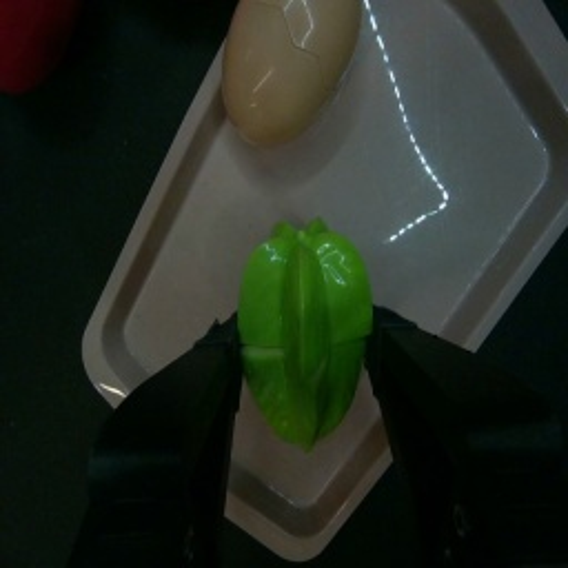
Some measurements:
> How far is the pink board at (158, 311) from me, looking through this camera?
~7.1in.
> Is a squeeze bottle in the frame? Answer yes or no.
No.
